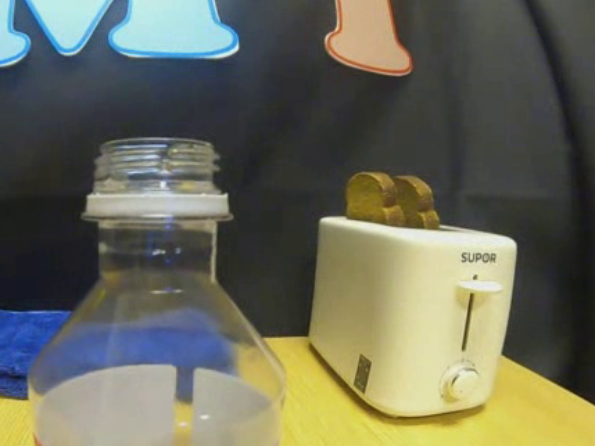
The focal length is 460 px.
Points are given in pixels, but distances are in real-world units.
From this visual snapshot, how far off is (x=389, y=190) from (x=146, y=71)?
0.968 ft

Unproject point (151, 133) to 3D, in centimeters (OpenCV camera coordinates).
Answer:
(-15.2, -11.5, 45.6)

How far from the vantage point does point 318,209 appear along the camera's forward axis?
1.786 feet

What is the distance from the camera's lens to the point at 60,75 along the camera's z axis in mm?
411

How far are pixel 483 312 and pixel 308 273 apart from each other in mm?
267

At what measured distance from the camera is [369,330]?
347mm

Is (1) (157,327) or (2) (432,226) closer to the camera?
(1) (157,327)

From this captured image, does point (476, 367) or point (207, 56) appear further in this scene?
point (207, 56)

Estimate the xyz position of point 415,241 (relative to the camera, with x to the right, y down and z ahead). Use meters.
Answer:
(0.087, 0.012, 0.314)

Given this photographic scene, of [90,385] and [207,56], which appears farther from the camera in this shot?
[207,56]

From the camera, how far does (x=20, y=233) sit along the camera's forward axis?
1.331 feet

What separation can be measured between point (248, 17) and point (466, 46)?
0.368 metres

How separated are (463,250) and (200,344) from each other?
0.890 ft

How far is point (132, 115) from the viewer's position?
446mm

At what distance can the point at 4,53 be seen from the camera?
0.383m

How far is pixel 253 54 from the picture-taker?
1.642ft

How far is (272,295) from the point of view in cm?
52.9
